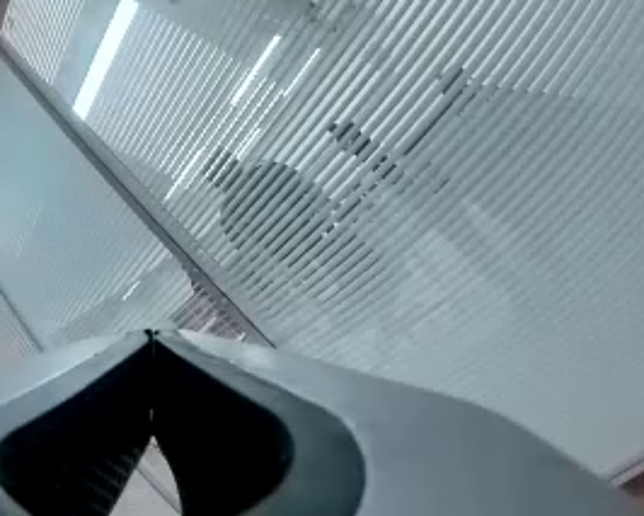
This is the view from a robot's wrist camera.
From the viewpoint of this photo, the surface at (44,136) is 31.7 inches away.
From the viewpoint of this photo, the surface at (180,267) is 34.2 inches away.
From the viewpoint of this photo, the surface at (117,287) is 38.1 inches away.
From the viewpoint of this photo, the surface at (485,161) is 24.8 inches away.
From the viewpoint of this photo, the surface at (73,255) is 38.4 inches away.
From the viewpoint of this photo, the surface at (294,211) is 29.3 inches away.
